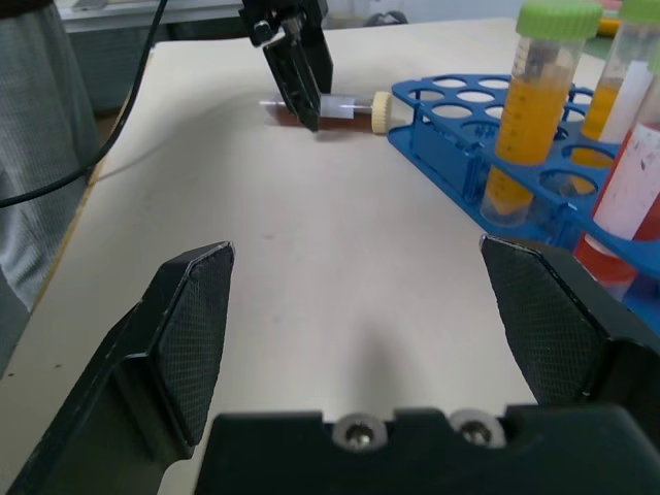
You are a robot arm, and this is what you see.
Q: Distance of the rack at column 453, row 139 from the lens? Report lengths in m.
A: 0.251
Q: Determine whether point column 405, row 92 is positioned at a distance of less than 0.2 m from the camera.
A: No.
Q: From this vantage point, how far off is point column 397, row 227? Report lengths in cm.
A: 24.3
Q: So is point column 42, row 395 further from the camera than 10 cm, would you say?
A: Yes.
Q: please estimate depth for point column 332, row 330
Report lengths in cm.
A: 18.4
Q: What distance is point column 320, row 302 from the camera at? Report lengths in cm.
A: 19.7
